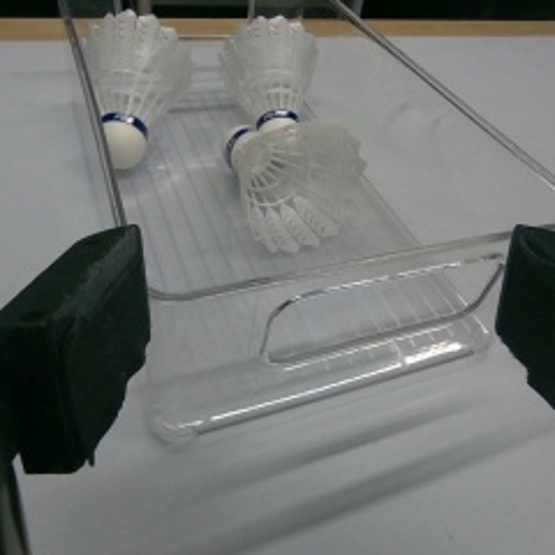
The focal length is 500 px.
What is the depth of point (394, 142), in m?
0.345
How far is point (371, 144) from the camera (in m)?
0.337
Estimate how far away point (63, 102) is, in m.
0.318
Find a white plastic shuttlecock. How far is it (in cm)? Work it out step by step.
Location: (304, 206)
Edges: (292, 125), (304, 247)
Size in pixels = sqrt((304 - 292)^2 + (247 - 125)^2) = 123 px
Physical size ≈ 5.9 cm
Distance from the camera = focal length * physical size / size in pixels = 500 * 5.9 / 123 = 24.0 cm
